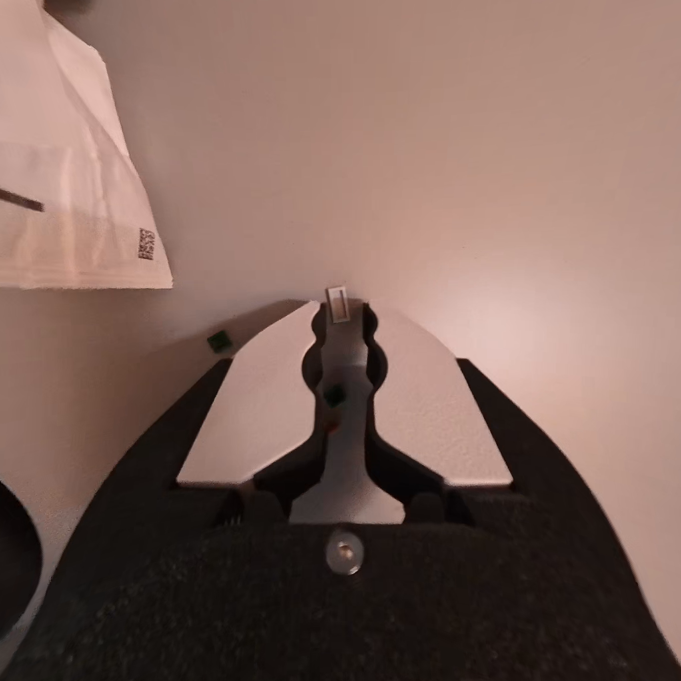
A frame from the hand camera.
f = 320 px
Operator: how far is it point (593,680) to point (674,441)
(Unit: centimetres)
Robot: ~18.6 cm.
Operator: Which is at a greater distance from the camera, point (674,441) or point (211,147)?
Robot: Point (674,441).
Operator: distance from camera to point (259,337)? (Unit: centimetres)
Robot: ~10.4 cm.
